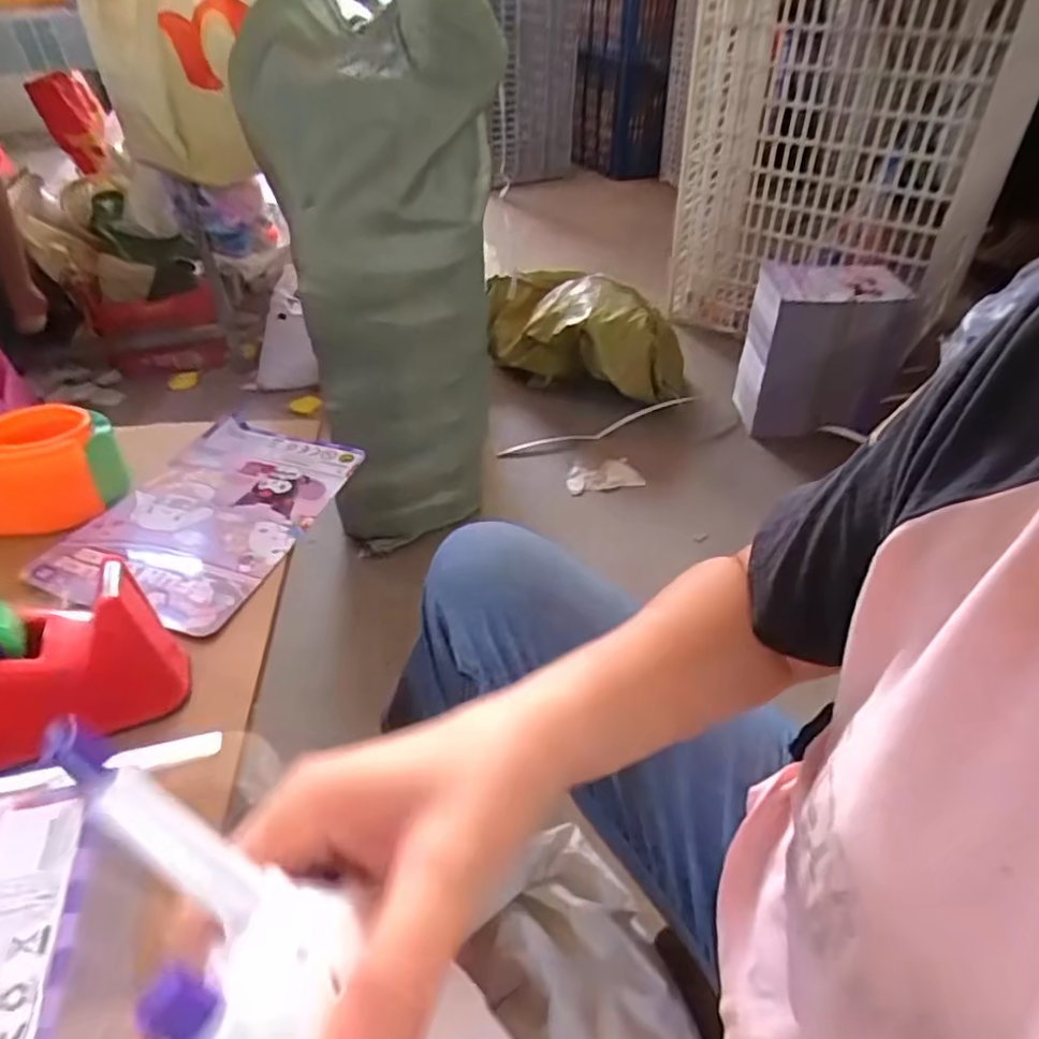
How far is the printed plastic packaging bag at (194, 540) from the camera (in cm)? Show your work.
Opposite edges: (26, 578), (363, 456)
True size ~ 31.3 cm
Apparent size = sqrt((363 - 26)**2 + (578 - 456)**2) = 358 px
Focal length ~ 670 px
Distance from the camera = focal length * true size / apparent size = 670 * 31.3 / 358 = 58.6 cm
